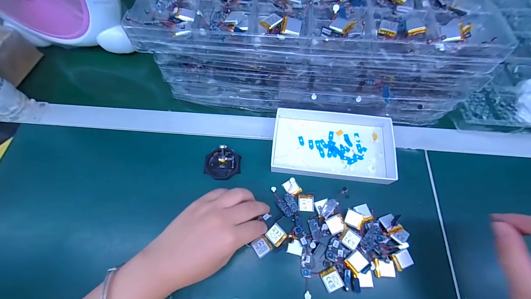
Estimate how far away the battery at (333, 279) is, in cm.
27.4
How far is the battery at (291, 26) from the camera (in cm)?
27.2
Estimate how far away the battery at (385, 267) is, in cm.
27.7
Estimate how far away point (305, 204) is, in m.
0.311
